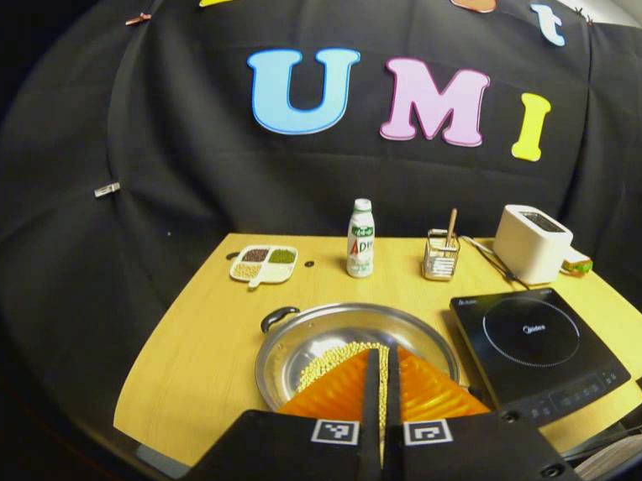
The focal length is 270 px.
> is the surface at (535, 314) behind the white bottle located at (360, 237) depth-wise
nope
> is the table located at (204, 339) behind the black induction cooktop located at (536, 339) depth-wise
yep
> is the white toaster located at (532, 243) behind the stick located at (451, 223) depth-wise
nope
> is the surface at (364, 248) behind the shallow steel pot located at (313, 335) depth-wise
yep
